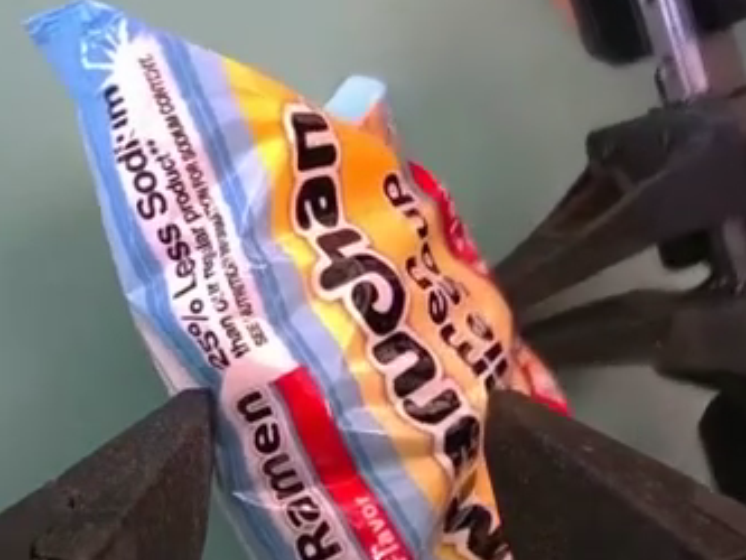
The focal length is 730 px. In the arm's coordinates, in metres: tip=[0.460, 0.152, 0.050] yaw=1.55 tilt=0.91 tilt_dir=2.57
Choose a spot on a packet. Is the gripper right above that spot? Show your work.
Packet: pixel (312, 296)
Where the gripper would land: (353, 419)
Offset right in the image ≈ -0.010 m
Offset up in the image ≈ 0.017 m
Image right, in the arm's axes = (cos(yaw), sin(yaw)) = (cos(1.55), sin(1.55)) = (0.021, 1.000)
Image up, in the arm's axes = (-sin(yaw), cos(yaw)) = (-1.000, 0.021)
Move = offset right × image right + offset up × image up = -0.010 × (0.021, 1.000) + 0.017 × (-1.000, 0.021) = (-0.017, -0.010) m
New position = tip + move = (0.460, 0.152) + (-0.017, -0.010) = (0.443, 0.142) m
Distance to move = √((-0.017)² + (-0.010)²) = 0.01972 m
Lined up (within 0.02 m)? 0.01972 < 0.02, so yes
